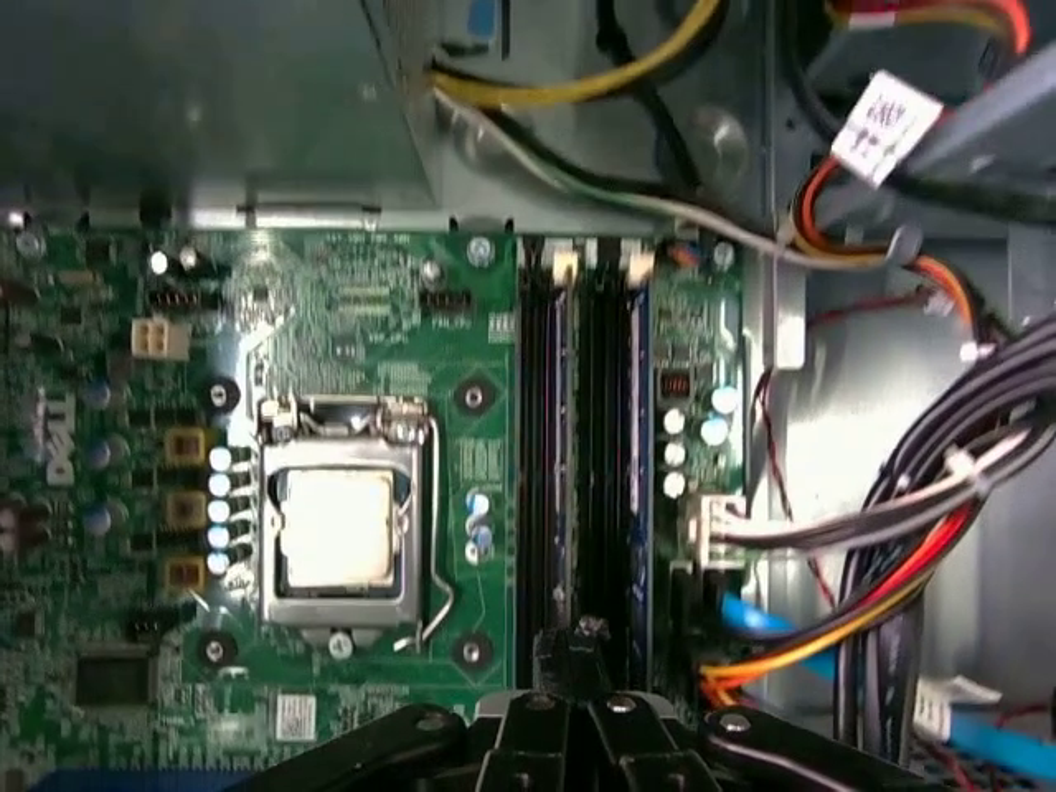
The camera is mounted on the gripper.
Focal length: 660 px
How far does the CPU socket seen at (x=339, y=556) extend at its longest?
=> Approximately 6.6 cm
